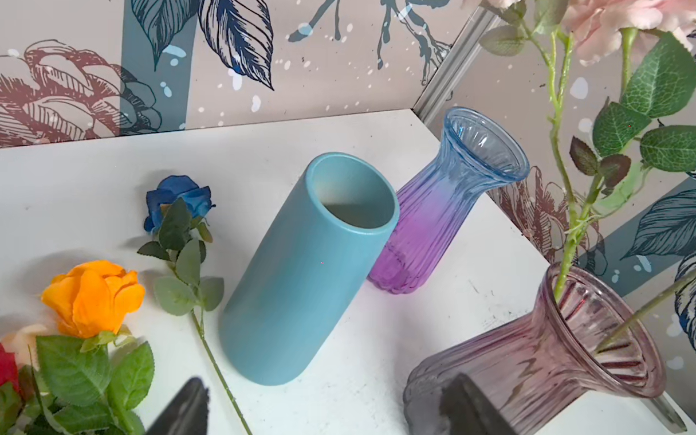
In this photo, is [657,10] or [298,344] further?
[298,344]

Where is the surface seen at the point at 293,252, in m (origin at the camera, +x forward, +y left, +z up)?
(0.268, 0.038, -0.021)

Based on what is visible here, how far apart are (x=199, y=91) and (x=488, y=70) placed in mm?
584

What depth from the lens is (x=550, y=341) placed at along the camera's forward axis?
0.993 ft

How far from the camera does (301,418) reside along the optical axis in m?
0.383

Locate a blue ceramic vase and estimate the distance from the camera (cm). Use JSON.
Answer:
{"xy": [307, 277], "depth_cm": 27.1}

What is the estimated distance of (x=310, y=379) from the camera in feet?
1.345

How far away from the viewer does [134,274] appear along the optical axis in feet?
1.130

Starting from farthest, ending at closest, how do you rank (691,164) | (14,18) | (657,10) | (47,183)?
(47,183)
(14,18)
(691,164)
(657,10)

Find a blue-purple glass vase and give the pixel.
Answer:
(451, 200)

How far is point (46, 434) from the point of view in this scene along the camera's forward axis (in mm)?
263

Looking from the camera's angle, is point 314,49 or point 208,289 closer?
point 208,289

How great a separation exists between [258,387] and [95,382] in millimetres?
138

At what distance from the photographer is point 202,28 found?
0.454m

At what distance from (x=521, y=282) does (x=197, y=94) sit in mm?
579

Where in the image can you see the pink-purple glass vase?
[546, 372]

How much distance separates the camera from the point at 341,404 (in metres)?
0.409

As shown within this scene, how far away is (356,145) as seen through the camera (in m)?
0.689

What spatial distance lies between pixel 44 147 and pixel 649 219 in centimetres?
87.7

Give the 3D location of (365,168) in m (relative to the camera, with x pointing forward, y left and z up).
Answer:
(0.288, -0.012, 0.035)
